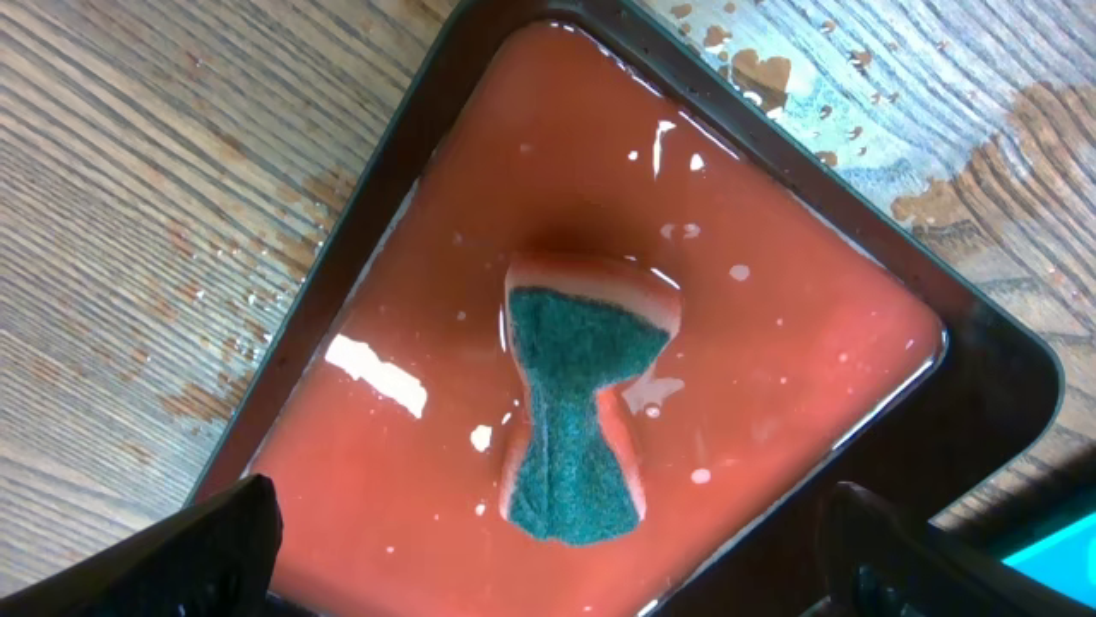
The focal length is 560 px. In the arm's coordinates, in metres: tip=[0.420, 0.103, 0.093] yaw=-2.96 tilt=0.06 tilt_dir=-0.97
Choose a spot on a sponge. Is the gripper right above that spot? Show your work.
Sponge: at (591, 309)
Spot straight below the gripper: (553, 337)
Gap right in the image ≈ 0.010 m
Gap up in the image ≈ 0.009 m
Image right, in the arm's axes = (cos(yaw), sin(yaw)) = (cos(-2.96), sin(-2.96)) = (-0.984, -0.181)
Image up, in the arm's axes = (-sin(yaw), cos(yaw)) = (0.181, -0.984)
Move = gap right · image right + gap up · image up = 0.010 · (-0.984, -0.181) + 0.009 · (0.181, -0.984) = (-0.008, -0.011) m
Goal = tip + move = (0.420, 0.103) + (-0.008, -0.011) = (0.412, 0.092) m
Length of the move = √((-0.008)² + (-0.011)²) = 0.014 m
Lined up (within 0.02 m)? 0.014 < 0.02, so yes
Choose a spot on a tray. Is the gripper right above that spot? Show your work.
Tray: at (964, 420)
Spot straight below the gripper: (553, 337)
Gap right in the image ≈ 0.125 m
Gap up in the image ≈ -0.027 m
Image right, in the arm's axes = (cos(yaw), sin(yaw)) = (cos(-2.96), sin(-2.96)) = (-0.984, -0.181)
Image up, in the arm's axes = (-sin(yaw), cos(yaw)) = (0.181, -0.984)
Move = gap right · image right + gap up · image up = 0.125 · (-0.984, -0.181) + (-0.027) · (0.181, -0.984) = (-0.128, 0.004) m
Goal = tip + move = (0.420, 0.103) + (-0.128, 0.004) = (0.292, 0.107) m
Length of the move = √((-0.128)² + 0.004²) = 0.128 m
Lined up (within 0.02 m)? 0.128 ≥ 0.02, so no
